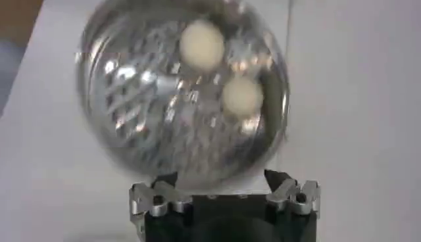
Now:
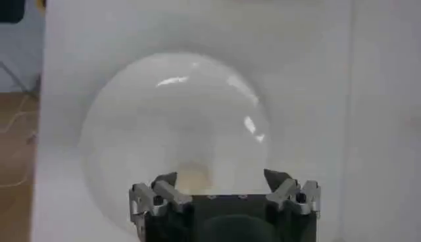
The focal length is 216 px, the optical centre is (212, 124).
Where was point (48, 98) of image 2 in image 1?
out of view
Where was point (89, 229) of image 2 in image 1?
out of view
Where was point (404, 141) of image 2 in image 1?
out of view
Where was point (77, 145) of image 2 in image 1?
out of view
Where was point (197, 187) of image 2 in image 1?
out of view
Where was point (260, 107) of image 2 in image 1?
out of view
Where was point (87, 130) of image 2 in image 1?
out of view
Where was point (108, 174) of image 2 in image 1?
out of view
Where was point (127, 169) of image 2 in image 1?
out of view
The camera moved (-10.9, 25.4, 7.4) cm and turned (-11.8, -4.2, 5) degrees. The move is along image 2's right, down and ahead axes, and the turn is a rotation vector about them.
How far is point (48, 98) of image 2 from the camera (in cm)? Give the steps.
Match in image 1: out of view, so can't triangulate
Estimated depth ≈ 31.6 cm
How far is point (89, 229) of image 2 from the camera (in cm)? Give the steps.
Match in image 1: out of view, so can't triangulate
Estimated depth ≈ 33.2 cm
